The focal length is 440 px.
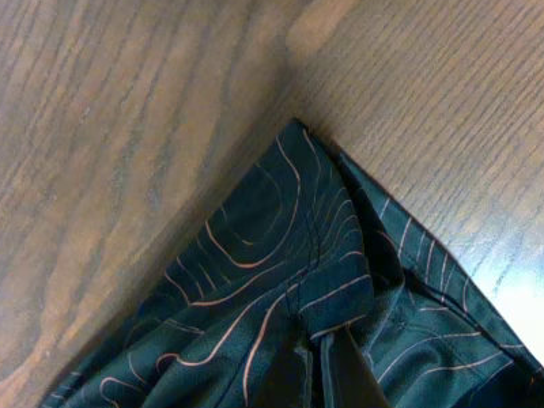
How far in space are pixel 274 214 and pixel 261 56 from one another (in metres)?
0.083

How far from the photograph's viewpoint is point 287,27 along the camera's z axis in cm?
22.4

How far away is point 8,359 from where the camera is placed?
0.981ft

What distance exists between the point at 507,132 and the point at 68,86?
0.237 m

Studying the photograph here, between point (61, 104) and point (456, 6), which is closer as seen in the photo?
point (456, 6)

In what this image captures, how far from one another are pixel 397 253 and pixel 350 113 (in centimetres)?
7.7

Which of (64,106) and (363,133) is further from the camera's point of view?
(64,106)

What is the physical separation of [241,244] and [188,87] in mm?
89

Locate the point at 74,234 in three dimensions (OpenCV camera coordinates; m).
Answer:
(-0.116, 0.018, 0.272)

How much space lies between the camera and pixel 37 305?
0.939ft

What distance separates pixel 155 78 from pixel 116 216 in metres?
0.082

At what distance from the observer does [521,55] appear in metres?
0.200

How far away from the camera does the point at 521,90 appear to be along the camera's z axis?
203mm

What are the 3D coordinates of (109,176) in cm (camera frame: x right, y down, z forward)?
(-9.1, -1.6, 26.0)

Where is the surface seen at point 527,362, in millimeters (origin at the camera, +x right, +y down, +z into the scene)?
(135, 84, 223)

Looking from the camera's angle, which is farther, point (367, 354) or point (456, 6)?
point (367, 354)

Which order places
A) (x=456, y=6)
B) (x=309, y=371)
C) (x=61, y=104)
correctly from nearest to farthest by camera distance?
1. (x=309, y=371)
2. (x=456, y=6)
3. (x=61, y=104)

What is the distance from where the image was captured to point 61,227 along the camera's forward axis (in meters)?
0.273

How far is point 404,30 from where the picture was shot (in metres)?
0.211

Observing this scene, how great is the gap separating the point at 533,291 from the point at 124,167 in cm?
23.2

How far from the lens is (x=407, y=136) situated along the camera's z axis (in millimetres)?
219

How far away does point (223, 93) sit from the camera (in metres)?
0.237

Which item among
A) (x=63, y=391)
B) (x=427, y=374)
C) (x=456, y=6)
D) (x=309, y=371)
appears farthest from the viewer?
(x=63, y=391)
